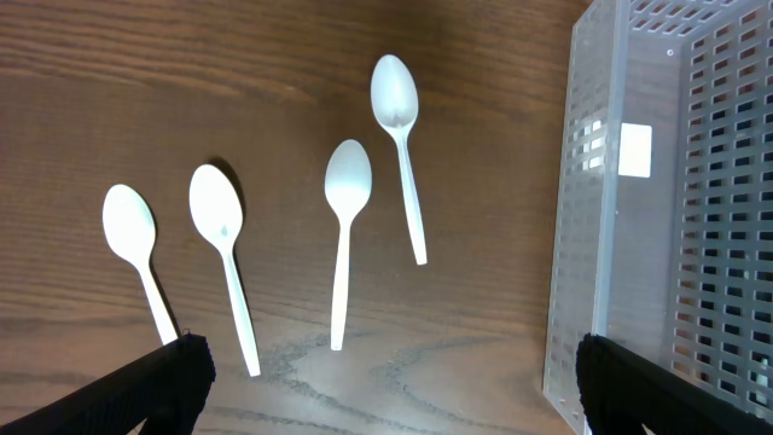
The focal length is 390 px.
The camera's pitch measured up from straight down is 4 deg.
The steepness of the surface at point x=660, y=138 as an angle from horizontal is 1 deg.
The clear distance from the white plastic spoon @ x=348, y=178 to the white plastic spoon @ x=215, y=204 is 0.058 m.
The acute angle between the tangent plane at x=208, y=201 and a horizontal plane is 3 deg.
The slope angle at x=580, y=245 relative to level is 83 deg.
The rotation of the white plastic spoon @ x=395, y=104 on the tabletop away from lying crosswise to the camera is 82 deg.
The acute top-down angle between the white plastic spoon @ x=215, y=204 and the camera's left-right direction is 79 deg.
